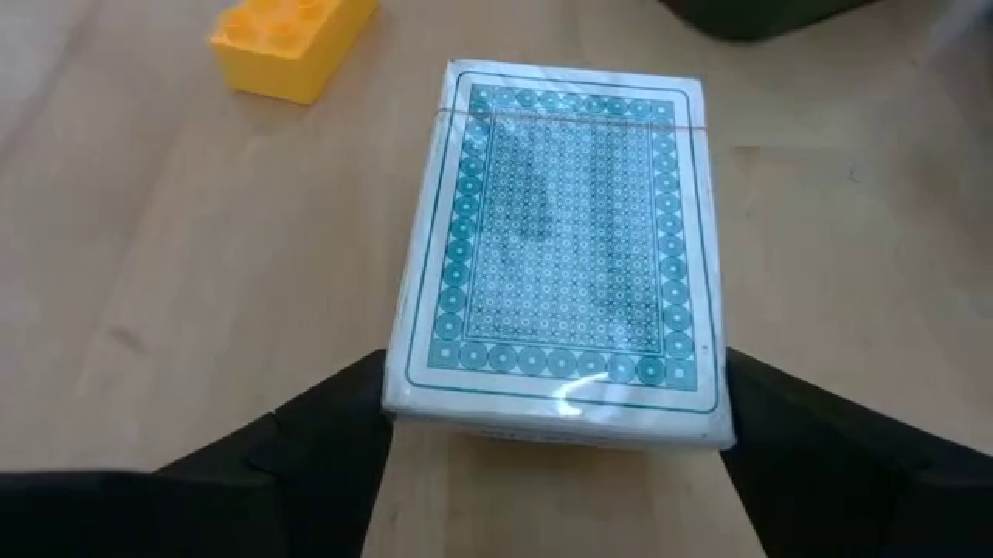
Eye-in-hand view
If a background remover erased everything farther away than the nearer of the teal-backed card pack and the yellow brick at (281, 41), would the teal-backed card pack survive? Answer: yes
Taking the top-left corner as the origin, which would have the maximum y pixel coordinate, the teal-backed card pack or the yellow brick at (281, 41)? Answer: the teal-backed card pack
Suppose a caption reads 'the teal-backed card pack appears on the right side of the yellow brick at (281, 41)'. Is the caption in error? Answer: no
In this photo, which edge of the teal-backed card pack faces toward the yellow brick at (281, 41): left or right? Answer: left
